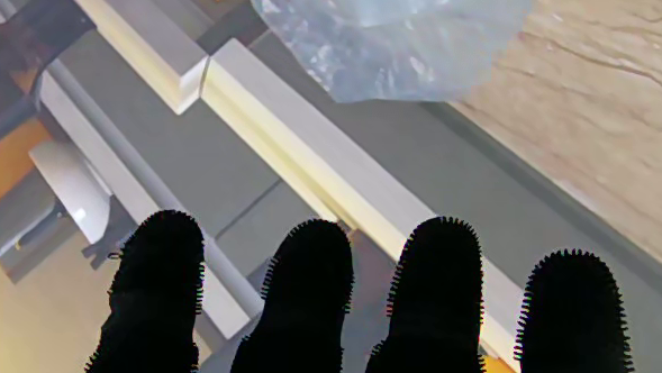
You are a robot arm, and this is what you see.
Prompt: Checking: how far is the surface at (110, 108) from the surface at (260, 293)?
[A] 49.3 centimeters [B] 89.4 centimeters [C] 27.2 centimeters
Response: C

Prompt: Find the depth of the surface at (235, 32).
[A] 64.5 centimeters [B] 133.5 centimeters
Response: A

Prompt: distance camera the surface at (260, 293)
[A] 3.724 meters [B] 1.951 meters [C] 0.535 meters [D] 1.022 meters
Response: C

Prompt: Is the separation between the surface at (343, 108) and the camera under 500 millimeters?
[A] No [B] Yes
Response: A

